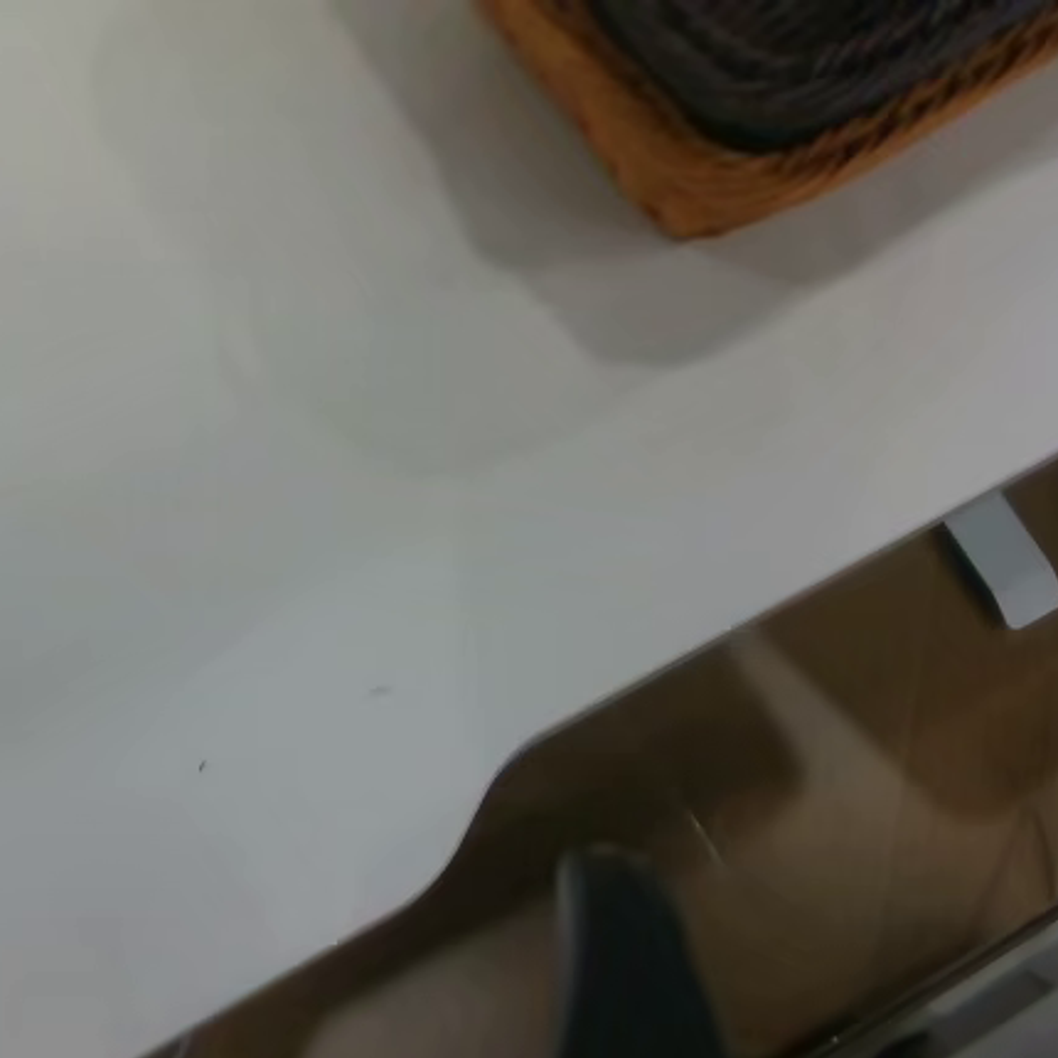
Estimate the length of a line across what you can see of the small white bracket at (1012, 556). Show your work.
True span: about 6.2 cm
Edges: (979, 578), (1035, 542)
Span in pixels = sqrt((1035 - 979)^2 + (578 - 542)^2) = 67 px
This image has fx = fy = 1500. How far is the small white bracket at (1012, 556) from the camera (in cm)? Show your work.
Distance from the camera = focal length * true span / span in pixels = 1500 * 6.2 / 67 = 138.8 cm
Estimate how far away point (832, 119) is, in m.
0.428
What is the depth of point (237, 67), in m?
0.520
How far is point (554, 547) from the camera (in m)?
0.475
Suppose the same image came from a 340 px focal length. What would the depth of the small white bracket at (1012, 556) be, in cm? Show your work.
Distance from the camera = focal length * true span / span in pixels = 340 * 6.2 / 67 = 31.5 cm
